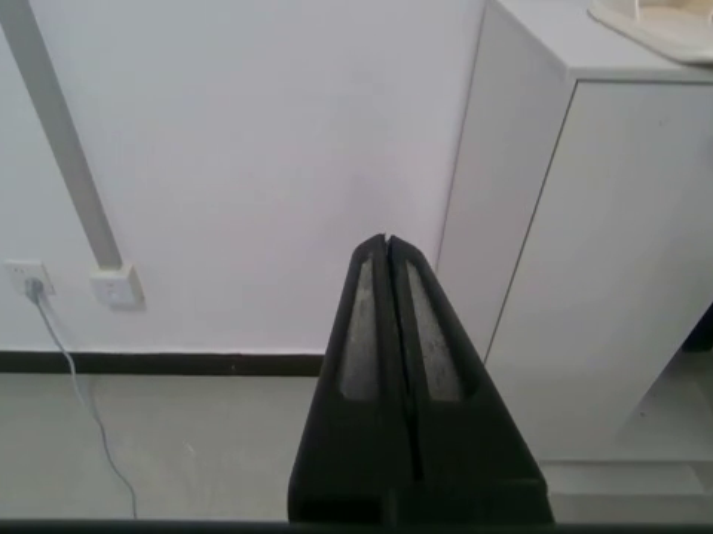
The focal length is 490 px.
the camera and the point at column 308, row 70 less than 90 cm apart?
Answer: Yes.
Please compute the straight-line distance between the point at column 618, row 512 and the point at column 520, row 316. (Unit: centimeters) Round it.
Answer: ~65 cm.
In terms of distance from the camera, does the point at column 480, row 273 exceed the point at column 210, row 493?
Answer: No.
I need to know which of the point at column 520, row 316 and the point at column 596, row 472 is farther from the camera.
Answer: The point at column 596, row 472.
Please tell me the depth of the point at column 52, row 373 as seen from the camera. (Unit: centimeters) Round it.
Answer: ~105 cm.
